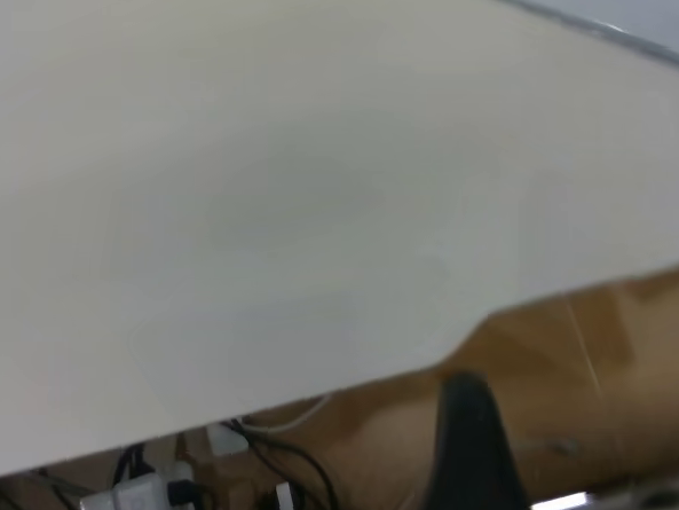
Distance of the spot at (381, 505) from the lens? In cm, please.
around 118.1 cm
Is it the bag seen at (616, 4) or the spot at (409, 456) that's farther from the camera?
the spot at (409, 456)
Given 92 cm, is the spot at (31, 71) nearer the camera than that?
yes
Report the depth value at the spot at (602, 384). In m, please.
around 1.209 m
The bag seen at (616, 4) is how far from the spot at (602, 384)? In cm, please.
around 87.1 cm
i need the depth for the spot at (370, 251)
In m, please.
around 0.441 m
